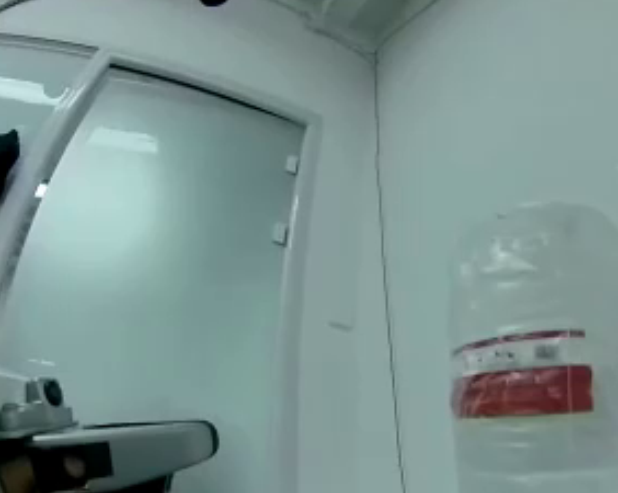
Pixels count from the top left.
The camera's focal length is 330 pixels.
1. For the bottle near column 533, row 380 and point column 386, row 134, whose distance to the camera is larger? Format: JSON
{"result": "point column 386, row 134"}
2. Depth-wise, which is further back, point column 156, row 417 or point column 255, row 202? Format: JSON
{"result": "point column 255, row 202"}
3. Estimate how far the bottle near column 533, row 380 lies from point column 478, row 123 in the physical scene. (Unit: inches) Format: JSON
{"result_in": 33.5}
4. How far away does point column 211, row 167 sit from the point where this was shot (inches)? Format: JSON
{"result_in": 53.0}
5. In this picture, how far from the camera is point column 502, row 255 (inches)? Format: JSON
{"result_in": 15.1}
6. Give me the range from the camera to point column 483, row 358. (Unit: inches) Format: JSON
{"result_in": 13.9}
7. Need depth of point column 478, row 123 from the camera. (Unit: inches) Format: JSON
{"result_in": 36.2}
